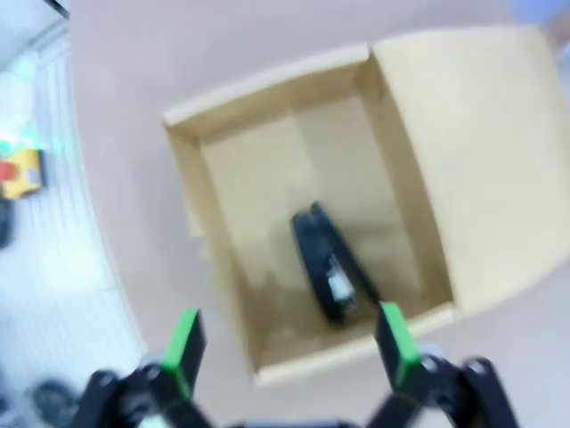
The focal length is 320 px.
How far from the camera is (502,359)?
1.025 ft

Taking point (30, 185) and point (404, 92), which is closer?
point (404, 92)

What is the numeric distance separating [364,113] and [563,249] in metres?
0.25

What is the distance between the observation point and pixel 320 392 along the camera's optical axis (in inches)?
13.08

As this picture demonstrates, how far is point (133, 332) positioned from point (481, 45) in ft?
2.02

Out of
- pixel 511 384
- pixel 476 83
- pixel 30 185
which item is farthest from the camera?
pixel 30 185

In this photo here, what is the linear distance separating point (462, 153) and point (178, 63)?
1.013 ft

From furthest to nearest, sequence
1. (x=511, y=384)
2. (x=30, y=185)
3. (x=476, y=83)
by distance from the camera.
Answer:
(x=30, y=185), (x=511, y=384), (x=476, y=83)

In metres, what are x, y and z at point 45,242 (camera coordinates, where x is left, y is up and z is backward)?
(0.450, -0.041, -0.490)

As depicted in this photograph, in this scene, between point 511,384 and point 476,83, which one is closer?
point 476,83

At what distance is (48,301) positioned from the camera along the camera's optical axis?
0.50 m

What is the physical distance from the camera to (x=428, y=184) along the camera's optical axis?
0.769 feet

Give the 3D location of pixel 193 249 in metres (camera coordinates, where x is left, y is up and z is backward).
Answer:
(0.097, -0.031, -0.336)

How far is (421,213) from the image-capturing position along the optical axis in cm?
26.4

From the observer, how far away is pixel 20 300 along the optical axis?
50.2 cm

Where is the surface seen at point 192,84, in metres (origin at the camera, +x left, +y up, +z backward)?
(0.102, 0.150, -0.327)

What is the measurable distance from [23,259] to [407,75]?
70.8cm

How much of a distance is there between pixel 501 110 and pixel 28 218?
74.9 cm

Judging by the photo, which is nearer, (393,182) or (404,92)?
(404,92)

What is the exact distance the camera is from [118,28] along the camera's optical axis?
1.076 feet

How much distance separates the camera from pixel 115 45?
0.33 m

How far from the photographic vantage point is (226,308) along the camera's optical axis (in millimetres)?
254

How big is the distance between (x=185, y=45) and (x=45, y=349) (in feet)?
2.08
